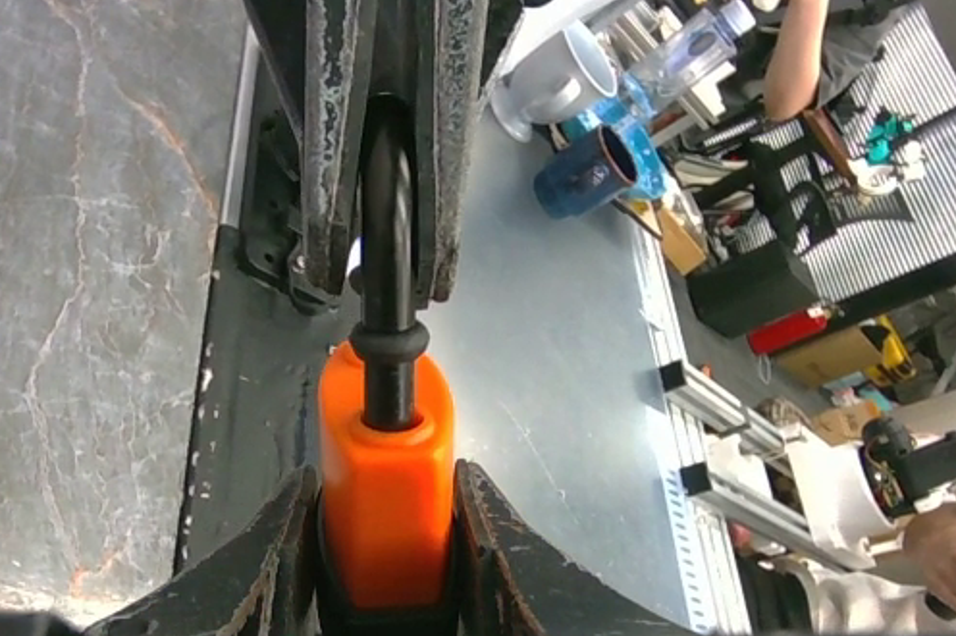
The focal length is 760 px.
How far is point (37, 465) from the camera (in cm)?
29.6
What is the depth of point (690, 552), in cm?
67.0
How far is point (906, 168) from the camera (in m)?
2.96
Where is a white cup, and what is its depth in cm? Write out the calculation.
Pixel: (569, 72)
Edges: (498, 120), (603, 52)
Size in pixels = √((603 - 498)² + (120 - 52)²) = 125 px
Physical size ≈ 11.2 cm
Depth = focal length · physical size / size in pixels = 760 · 11.2 / 125 = 68.1 cm
